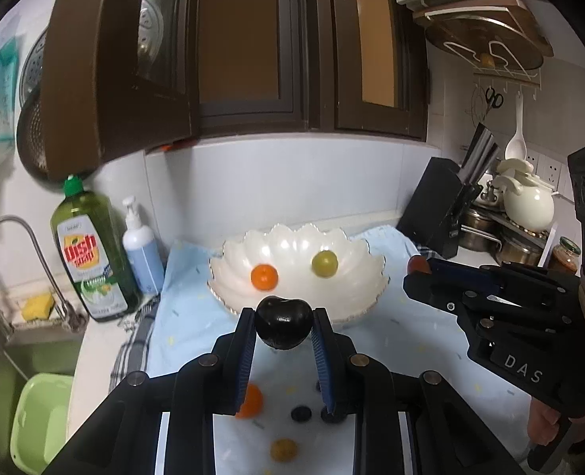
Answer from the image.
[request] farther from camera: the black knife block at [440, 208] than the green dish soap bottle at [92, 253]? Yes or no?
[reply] Yes.
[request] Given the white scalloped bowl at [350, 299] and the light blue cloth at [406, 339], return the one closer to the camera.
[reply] light blue cloth
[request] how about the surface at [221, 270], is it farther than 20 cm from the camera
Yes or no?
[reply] Yes.
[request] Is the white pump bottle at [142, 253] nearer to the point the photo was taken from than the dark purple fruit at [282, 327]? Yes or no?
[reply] No.
